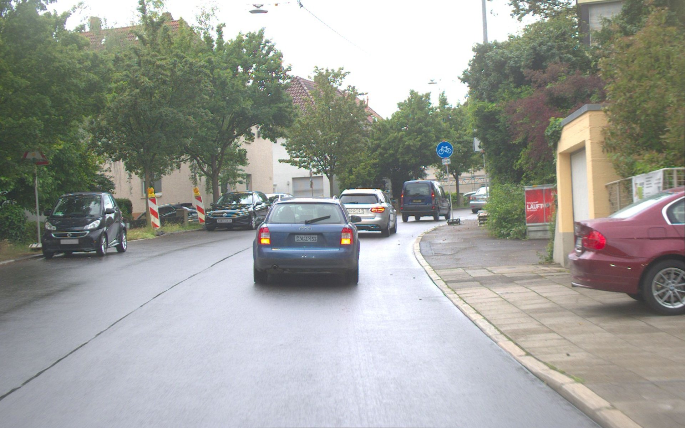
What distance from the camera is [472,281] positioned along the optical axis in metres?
19.7

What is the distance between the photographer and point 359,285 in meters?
19.4

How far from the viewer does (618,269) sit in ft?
44.4

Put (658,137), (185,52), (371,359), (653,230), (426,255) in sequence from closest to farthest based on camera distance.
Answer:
(371,359), (653,230), (658,137), (426,255), (185,52)

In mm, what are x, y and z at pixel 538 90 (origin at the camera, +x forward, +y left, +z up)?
(33898, -5499, 3300)

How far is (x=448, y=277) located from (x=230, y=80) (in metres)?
30.1

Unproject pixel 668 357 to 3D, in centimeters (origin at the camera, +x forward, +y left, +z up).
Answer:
(1073, -288, -129)

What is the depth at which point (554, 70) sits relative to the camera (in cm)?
3540

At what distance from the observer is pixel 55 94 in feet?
93.8

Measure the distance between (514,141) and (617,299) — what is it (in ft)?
66.3

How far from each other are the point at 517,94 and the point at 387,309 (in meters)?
19.2

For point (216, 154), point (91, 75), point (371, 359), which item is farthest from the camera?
point (216, 154)

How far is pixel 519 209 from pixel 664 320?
1800 cm

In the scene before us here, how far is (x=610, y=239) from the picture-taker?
13543 millimetres

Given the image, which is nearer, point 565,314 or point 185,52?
point 565,314

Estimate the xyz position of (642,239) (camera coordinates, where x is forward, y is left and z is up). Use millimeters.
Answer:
(13511, -3345, -331)

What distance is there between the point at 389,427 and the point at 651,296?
20.3 ft

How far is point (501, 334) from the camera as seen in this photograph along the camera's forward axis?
13.0 metres

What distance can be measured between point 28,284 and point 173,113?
2345 centimetres

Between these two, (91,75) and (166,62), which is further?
(166,62)

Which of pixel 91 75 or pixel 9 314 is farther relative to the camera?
pixel 91 75

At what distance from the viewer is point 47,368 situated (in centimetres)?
1070

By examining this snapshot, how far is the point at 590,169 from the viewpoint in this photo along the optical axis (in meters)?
21.2
